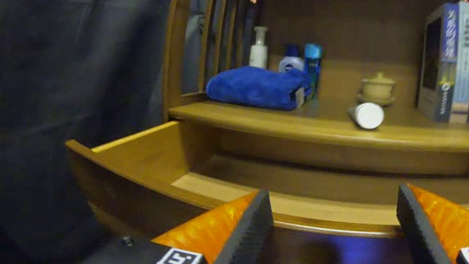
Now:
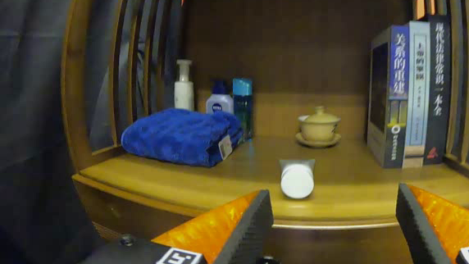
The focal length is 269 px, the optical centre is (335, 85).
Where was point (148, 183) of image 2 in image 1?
[236, 117]
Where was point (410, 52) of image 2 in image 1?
[459, 24]
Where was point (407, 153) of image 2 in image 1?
[454, 109]
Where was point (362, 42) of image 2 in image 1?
[418, 20]
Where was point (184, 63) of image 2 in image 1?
[260, 29]
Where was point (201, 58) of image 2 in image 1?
[275, 27]
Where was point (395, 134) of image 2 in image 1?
[445, 91]
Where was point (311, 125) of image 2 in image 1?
[372, 85]
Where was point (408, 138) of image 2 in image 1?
[455, 96]
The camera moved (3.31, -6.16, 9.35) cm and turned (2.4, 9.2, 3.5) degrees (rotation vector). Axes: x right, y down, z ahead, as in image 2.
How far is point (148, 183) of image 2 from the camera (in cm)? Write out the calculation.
Same point in image 1: (236, 117)
Lens distortion: too large to triangulate
Depth ~ 26.1 cm
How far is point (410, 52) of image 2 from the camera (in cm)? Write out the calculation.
Same point in image 1: (459, 24)
Lens distortion: too large to triangulate
Depth ~ 38.5 cm
